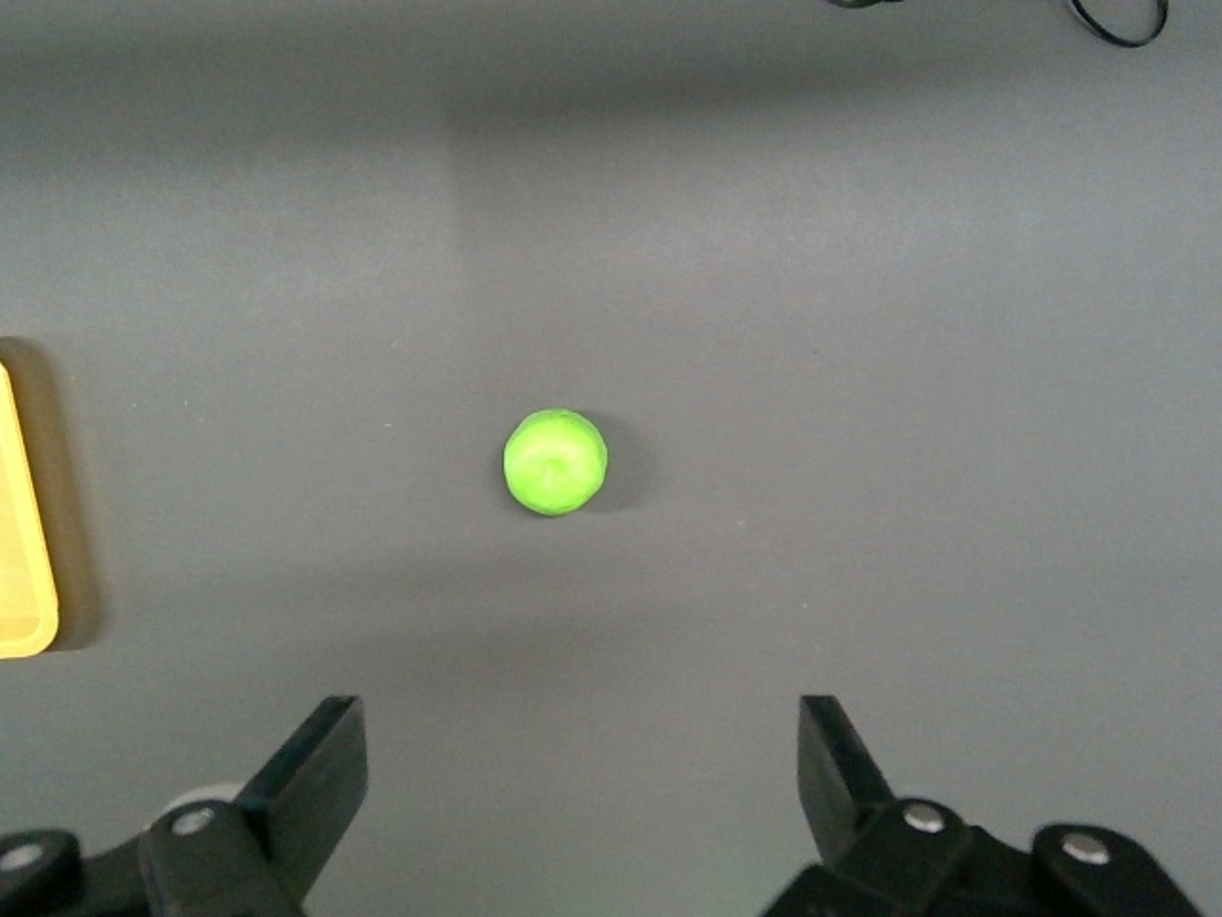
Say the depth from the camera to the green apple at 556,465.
52.0 cm.
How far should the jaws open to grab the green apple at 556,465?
7.6 cm.
